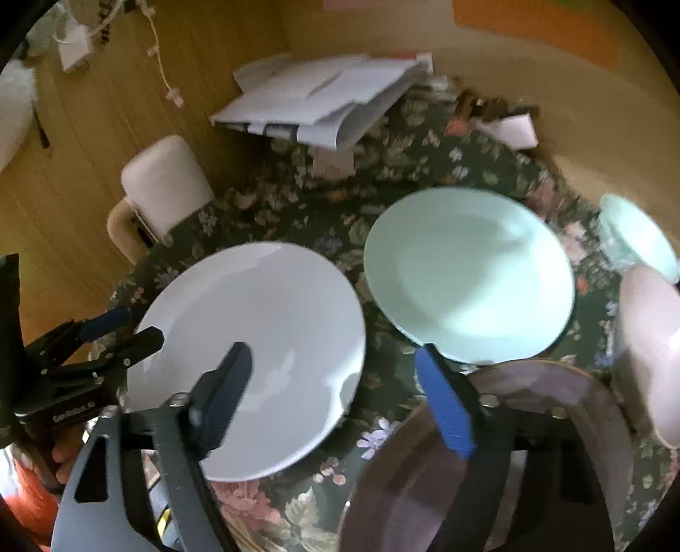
<question>distance from camera to the spot at pixel (213, 348)?
A: 19 cm
B: 12 cm</question>
<answer>A</answer>
<question>I want to know how far the spot at pixel (352, 135) is from the camera.
A: 17 cm
B: 9 cm</question>
<answer>A</answer>
<question>Need the closer of the spot at pixel (313, 390) and the spot at pixel (305, 452) to the camera.
A: the spot at pixel (313, 390)
B: the spot at pixel (305, 452)</question>
<answer>B</answer>
<question>Guess how far the spot at pixel (326, 133) is from the lens.
A: 16 cm
B: 10 cm
C: 6 cm
D: 27 cm</question>
<answer>A</answer>
<question>ok so the spot at pixel (143, 406) and the spot at pixel (168, 160), which one is further away from the camera in this shot
A: the spot at pixel (143, 406)
B: the spot at pixel (168, 160)</question>
<answer>B</answer>
<question>Measure the spot at pixel (352, 135) to the spot at pixel (143, 406), straight line.
A: 26 cm
B: 70 cm
C: 43 cm</question>
<answer>A</answer>
<question>What's the straight distance from the spot at pixel (168, 160) over to the spot at pixel (305, 452)?
A: 46 cm
B: 150 cm
C: 25 cm
D: 83 cm</question>
<answer>C</answer>
